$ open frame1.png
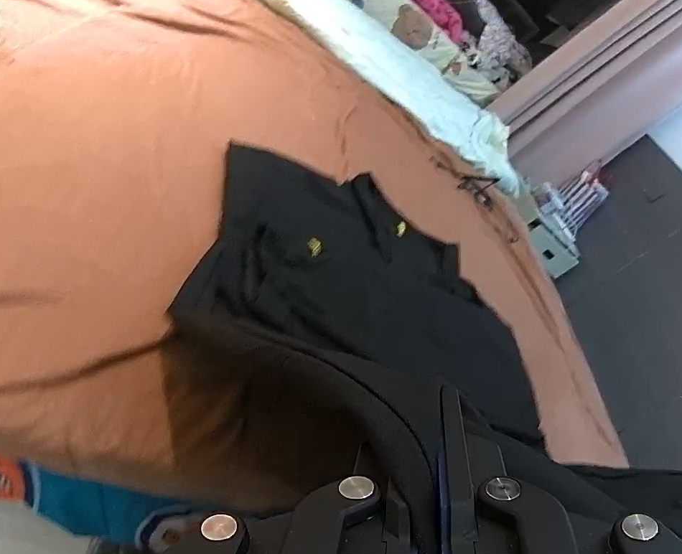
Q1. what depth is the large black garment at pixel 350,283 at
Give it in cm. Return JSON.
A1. {"answer_cm": 52.0}

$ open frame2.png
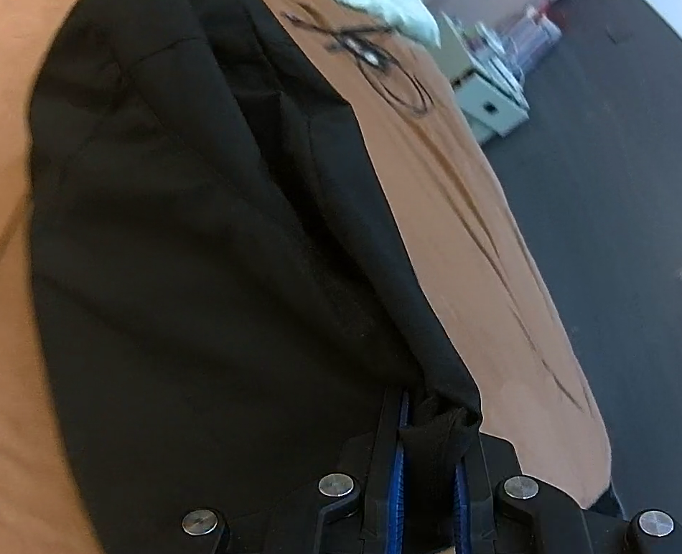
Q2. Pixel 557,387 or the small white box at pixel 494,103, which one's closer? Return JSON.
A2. {"answer": "pixel 557,387"}

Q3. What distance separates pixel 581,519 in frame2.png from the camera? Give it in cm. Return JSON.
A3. {"answer_cm": 6.0}

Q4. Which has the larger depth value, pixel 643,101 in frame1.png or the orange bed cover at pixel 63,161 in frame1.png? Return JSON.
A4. {"answer": "pixel 643,101 in frame1.png"}

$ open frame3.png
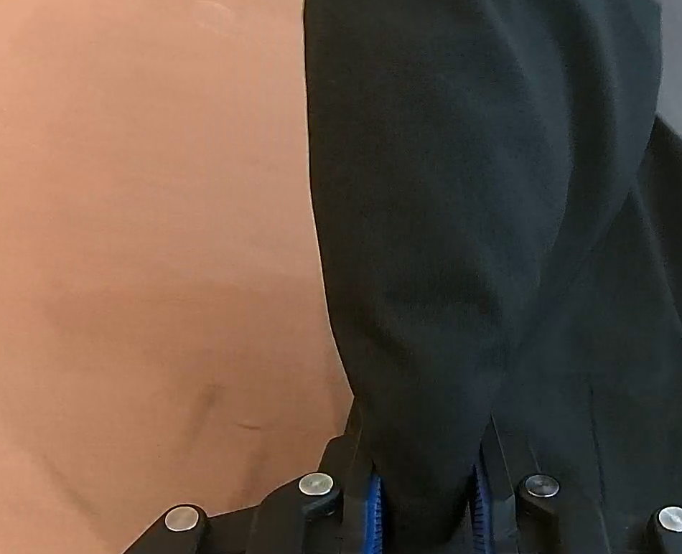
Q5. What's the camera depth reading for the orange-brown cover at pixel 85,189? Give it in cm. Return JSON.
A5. {"answer_cm": 28.3}

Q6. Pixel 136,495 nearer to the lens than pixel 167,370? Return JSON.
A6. {"answer": true}

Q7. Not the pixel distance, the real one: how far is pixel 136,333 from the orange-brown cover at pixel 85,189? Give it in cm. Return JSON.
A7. {"answer_cm": 11.4}

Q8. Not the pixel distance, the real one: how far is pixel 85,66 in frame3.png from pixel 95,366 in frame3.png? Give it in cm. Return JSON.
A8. {"answer_cm": 26.6}

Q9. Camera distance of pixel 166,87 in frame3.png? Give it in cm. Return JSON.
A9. {"answer_cm": 36.2}

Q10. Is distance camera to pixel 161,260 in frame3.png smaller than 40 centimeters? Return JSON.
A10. {"answer": true}

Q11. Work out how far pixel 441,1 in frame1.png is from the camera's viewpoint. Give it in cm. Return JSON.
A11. {"answer_cm": 163.7}

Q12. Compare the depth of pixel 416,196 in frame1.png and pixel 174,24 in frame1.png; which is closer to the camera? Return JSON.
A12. {"answer": "pixel 174,24 in frame1.png"}

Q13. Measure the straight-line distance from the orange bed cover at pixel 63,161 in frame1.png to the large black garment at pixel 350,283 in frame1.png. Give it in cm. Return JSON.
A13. {"answer_cm": 34.5}

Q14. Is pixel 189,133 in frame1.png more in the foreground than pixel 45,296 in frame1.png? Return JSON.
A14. {"answer": false}

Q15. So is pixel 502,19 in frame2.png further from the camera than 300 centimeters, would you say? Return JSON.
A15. {"answer": false}

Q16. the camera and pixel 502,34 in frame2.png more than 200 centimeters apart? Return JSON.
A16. {"answer": false}

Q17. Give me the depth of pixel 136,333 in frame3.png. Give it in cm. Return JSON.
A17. {"answer_cm": 26.7}

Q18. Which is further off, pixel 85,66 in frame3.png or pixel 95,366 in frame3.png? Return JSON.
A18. {"answer": "pixel 85,66 in frame3.png"}

